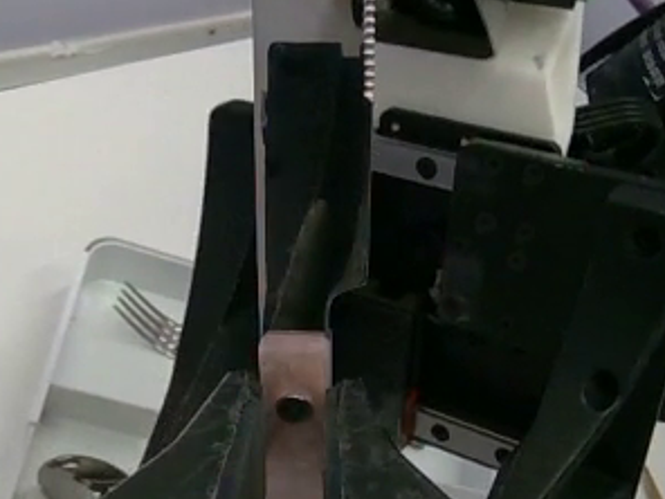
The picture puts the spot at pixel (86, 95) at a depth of 65.3 centimeters.
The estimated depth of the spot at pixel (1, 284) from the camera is 52.5 centimeters.
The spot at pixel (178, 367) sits 22.5 centimeters from the camera.
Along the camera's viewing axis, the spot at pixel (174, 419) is 21.9 centimeters out.
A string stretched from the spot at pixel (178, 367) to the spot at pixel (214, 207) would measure 4.4 centimeters.
